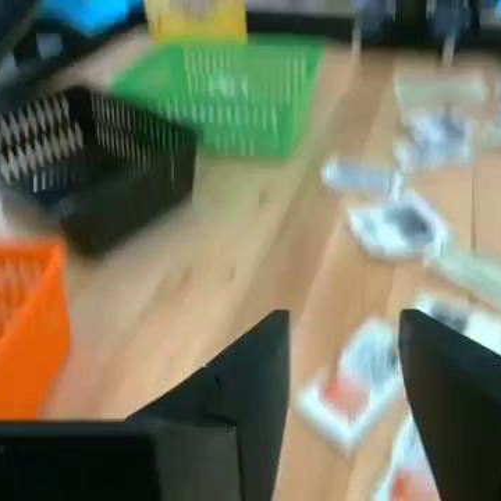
### Which direction should the gripper move sideways to give the green bin at pixel x=249, y=82 a wide berth?
Right.

### gripper goes 20 centimetres forward, fingertips past the green bin at pixel x=249, y=82?
Nope.

